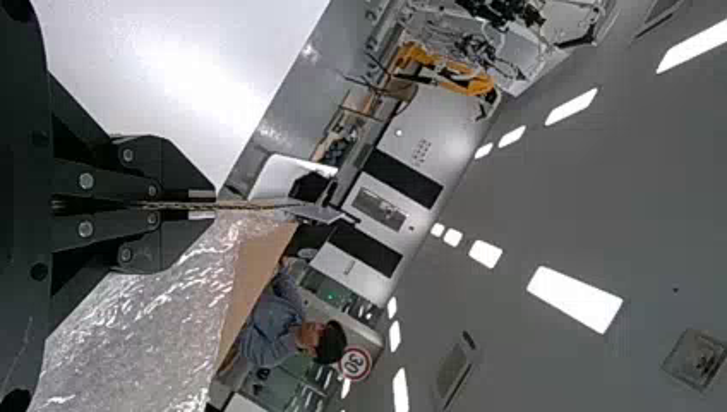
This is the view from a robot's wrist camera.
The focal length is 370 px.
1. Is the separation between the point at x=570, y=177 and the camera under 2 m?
no
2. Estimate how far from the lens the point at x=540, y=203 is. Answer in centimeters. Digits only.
455
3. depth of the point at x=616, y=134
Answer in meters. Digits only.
3.69
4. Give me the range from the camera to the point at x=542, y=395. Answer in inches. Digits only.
104
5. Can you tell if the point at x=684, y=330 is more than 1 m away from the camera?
yes
